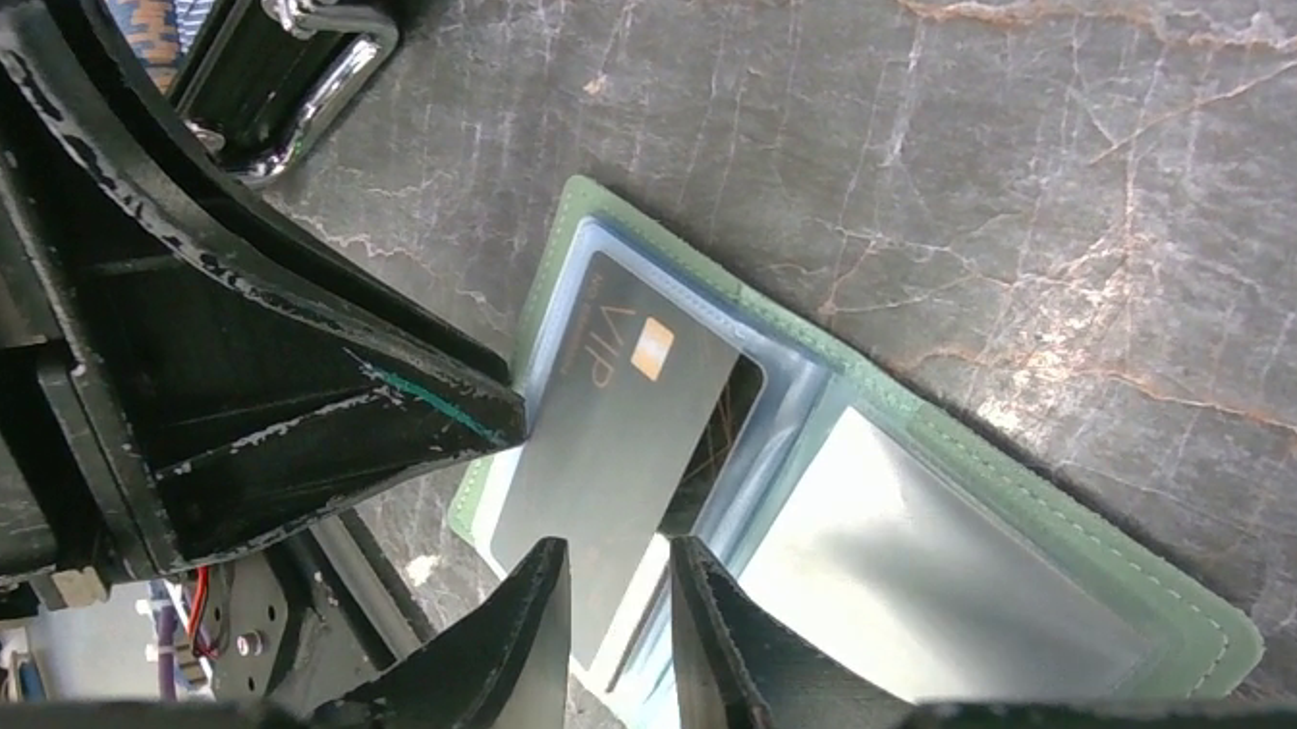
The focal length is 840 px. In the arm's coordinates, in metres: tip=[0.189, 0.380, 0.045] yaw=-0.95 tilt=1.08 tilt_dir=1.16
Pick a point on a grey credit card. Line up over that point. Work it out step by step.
Grey credit card: pixel (634, 388)
Where the gripper would land: (731, 537)
Error right in the picture ~ -0.023 m
Error up in the picture ~ 0.031 m
Picture right, in the arm's axes = (cos(yaw), sin(yaw)) = (cos(-0.95), sin(-0.95)) = (0.582, -0.813)
Picture up, in the arm's axes = (-sin(yaw), cos(yaw)) = (0.813, 0.582)
Move = error right * picture right + error up * picture up = -0.023 * (0.582, -0.813) + 0.031 * (0.813, 0.582) = (0.012, 0.037) m
Goal = tip + move = (0.189, 0.380) + (0.012, 0.037) = (0.201, 0.417) m
Distance to move = sqrt(0.012**2 + 0.037**2) = 0.039 m
Lined up to begin with (within 0.02 m)? 0.039 >= 0.02, so no
